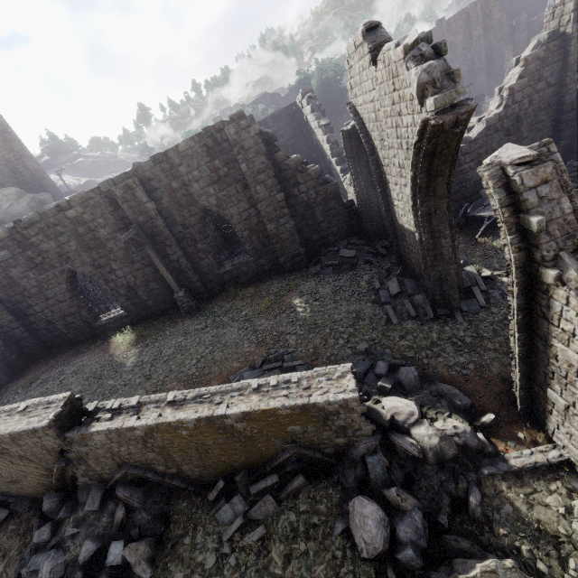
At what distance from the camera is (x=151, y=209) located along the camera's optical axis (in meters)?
13.0

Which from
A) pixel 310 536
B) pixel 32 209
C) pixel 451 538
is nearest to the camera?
pixel 451 538

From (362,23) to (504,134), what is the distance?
33.3 feet

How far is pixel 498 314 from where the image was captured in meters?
8.30

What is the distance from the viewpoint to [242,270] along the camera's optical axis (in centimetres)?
1512

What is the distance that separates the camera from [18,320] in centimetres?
1517

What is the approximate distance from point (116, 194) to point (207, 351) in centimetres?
796

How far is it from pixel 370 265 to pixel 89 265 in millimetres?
13488

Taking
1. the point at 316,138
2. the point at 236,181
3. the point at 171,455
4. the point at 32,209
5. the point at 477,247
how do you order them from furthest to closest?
the point at 32,209 > the point at 316,138 > the point at 236,181 > the point at 477,247 > the point at 171,455

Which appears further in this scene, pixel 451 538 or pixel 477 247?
pixel 477 247

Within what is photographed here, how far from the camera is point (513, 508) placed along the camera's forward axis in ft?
17.8

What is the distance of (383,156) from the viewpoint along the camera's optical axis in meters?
8.77

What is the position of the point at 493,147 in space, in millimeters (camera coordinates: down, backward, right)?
(-6549, -13391, 9478)

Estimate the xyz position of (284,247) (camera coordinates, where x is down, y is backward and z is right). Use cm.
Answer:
(-205, -1443, -25)

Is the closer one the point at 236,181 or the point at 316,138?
the point at 236,181

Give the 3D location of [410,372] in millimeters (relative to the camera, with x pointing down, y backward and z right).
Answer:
(2091, -7234, 3041)

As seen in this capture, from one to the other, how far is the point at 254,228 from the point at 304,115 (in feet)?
35.2

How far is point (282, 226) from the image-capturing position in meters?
13.9

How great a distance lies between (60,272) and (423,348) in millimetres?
16473

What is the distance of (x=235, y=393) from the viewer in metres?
6.53

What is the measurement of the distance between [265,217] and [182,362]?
289 inches

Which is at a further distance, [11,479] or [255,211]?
[255,211]

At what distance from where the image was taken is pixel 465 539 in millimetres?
5145
